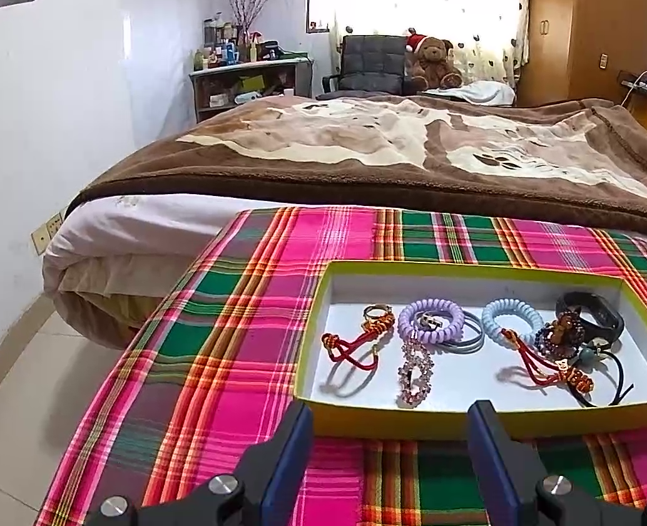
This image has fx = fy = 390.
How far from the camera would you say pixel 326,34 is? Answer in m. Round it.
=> About 2.37 m from the camera.
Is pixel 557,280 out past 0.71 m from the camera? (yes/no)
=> No
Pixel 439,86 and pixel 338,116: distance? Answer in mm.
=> It's about 1351 mm.
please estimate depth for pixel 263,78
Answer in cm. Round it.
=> Around 237 cm.
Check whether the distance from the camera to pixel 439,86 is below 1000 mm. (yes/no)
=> No
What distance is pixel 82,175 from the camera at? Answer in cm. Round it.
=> Estimated at 143 cm.
